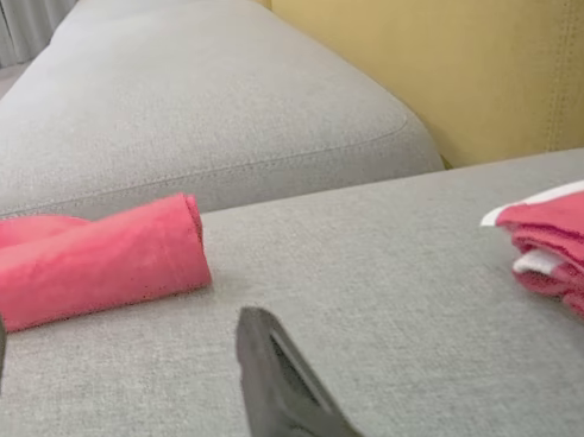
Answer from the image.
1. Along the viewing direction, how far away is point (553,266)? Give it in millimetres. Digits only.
250
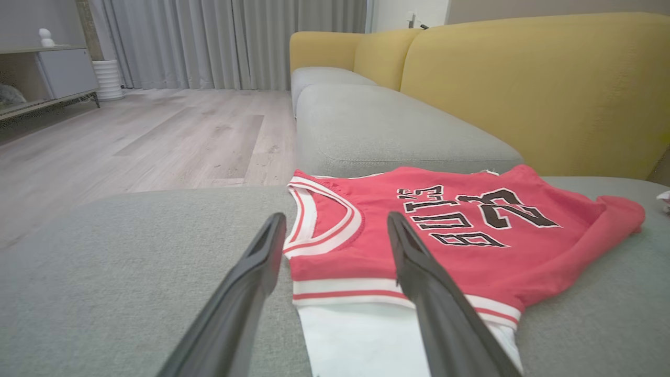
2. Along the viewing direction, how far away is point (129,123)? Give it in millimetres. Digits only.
1791
